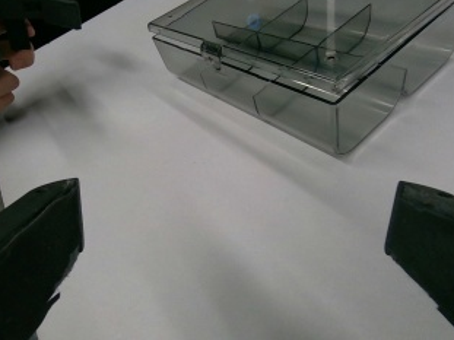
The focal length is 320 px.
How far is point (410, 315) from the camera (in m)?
0.121
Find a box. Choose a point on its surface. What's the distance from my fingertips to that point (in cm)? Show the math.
Where the fingertips would meet: pixel (226, 183), depth ≈ 11.2 cm
Box: pixel (311, 57), depth ≈ 22.2 cm
Ahead = object depth - fingertip depth = 22.2 - 11.2 = 11.0 cm
Right of the fingertips ≈ 6.9 cm
Down from the fingertips ≈ -8.2 cm
Straight-line distance = √(ahead² + right² + down²) = √(11.0² + 6.9² + (-8.2)²) = 15.4 cm
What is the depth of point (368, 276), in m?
0.135
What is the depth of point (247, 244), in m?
0.164
